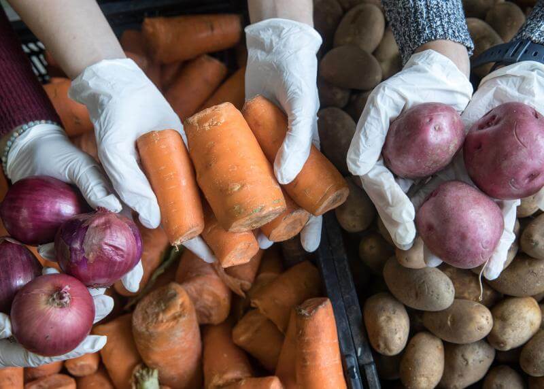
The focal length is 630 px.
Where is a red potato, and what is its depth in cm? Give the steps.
Position in the image: (460, 224)
Edges: (430, 194), (490, 255)
Apparent size = √((490 - 430)² + (255 - 194)²) = 86 px
Physical size ≈ 7.1 cm
Depth = focal length × physical size / apparent size = 630 × 7.1 / 86 = 52.0 cm
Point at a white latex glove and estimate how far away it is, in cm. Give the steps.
Position in the image: (290, 92)
Edges: (278, 18), (309, 251)
Apparent size = √((309 - 278)² + (251 - 18)²) = 235 px
Physical size ≈ 22.9 cm
Depth = focal length × physical size / apparent size = 630 × 22.9 / 235 = 61.4 cm
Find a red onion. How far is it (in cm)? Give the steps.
Position in the image: (98, 247)
Edges: (56, 251), (141, 243)
Apparent size = √((141 - 56)² + (251 - 243)²) = 85 px
Physical size ≈ 7.2 cm
Depth = focal length × physical size / apparent size = 630 × 7.2 / 85 = 53.4 cm
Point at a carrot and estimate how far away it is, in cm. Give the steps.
Position in the image: (232, 169)
Edges: (205, 109), (258, 226)
Apparent size = √((258 - 205)² + (226 - 109)²) = 128 px
Physical size ≈ 11.5 cm
Depth = focal length × physical size / apparent size = 630 × 11.5 / 128 = 56.6 cm
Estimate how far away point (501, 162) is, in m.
0.510
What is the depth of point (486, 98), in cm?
58.2
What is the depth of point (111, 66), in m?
0.627
